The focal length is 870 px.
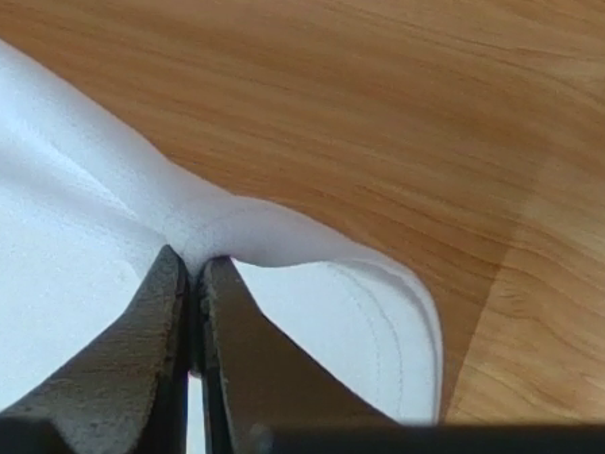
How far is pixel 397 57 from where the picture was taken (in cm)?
24.0

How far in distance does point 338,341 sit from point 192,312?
13.9 centimetres

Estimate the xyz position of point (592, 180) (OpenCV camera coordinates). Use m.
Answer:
(0.074, -0.013, 0.234)

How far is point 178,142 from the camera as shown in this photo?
259mm

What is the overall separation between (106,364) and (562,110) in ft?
0.566

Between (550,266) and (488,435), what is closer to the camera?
(488,435)

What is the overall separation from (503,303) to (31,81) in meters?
0.150

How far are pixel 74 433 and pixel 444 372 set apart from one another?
0.191 m

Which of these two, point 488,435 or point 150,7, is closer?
point 488,435

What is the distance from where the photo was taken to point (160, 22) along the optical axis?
0.834ft

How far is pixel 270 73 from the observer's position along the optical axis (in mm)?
249

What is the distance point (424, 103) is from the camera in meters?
0.240

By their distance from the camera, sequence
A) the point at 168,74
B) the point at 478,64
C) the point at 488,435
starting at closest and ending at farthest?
1. the point at 488,435
2. the point at 478,64
3. the point at 168,74

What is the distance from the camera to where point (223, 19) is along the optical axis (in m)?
0.250

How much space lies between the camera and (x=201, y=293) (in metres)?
0.120

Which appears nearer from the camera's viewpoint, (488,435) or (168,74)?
(488,435)

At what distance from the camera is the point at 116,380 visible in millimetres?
87

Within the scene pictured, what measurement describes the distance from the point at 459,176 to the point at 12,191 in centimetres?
13.7

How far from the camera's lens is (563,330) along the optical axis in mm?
242

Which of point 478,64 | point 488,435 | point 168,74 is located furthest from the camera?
point 168,74

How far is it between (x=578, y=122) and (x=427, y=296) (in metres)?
0.061

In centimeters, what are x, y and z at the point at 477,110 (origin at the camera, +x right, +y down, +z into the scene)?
(4.6, -3.2, 23.8)

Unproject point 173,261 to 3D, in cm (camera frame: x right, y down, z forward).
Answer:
(-2.0, 0.5, 13.2)
